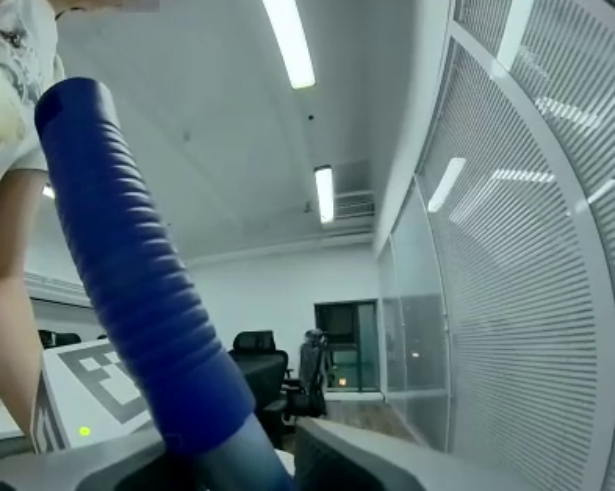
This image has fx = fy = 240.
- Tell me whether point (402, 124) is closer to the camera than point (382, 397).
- yep
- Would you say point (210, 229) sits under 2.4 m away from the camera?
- nope
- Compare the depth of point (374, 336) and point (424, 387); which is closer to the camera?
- point (424, 387)
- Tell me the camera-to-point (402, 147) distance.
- 2.28 m
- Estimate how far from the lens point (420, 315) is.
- 2.24 m
